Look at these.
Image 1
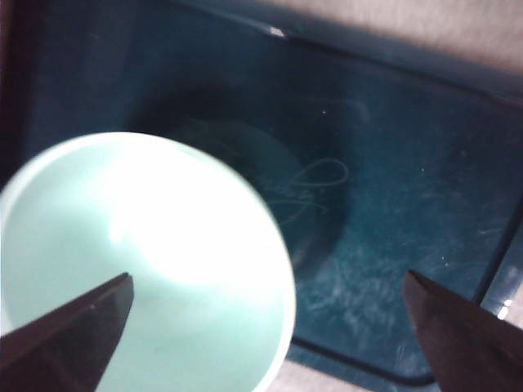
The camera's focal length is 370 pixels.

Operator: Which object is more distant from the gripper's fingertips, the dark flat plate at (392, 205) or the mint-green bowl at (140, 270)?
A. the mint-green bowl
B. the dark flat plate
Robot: A.
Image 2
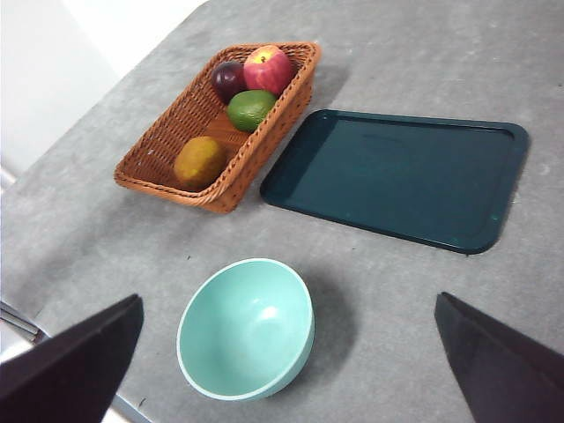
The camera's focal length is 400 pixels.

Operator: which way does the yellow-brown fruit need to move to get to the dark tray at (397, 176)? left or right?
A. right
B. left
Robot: A.
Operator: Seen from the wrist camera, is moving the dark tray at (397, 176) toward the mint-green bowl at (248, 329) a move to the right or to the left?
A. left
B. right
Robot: A.
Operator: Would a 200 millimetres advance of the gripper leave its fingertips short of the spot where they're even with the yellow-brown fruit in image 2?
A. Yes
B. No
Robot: A.
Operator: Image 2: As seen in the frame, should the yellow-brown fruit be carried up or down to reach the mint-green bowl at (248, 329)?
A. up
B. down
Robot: B.
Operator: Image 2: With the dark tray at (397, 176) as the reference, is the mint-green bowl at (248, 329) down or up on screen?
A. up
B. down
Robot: B.
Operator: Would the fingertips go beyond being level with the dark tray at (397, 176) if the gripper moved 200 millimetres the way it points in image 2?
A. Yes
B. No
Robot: B.
